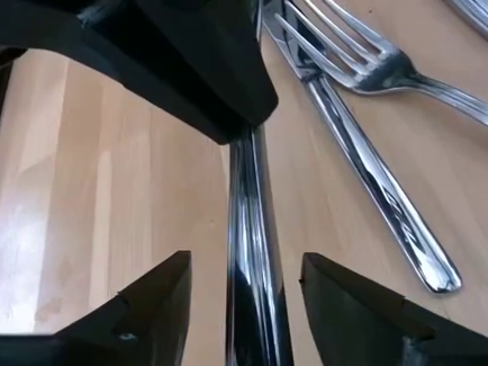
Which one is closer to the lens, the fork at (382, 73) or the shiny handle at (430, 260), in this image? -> The shiny handle is the nearer one.
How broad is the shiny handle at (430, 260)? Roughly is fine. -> The shiny handle at (430, 260): about 1 cm.
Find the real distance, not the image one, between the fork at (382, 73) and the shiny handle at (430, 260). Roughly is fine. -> About 8 cm, straight-line.
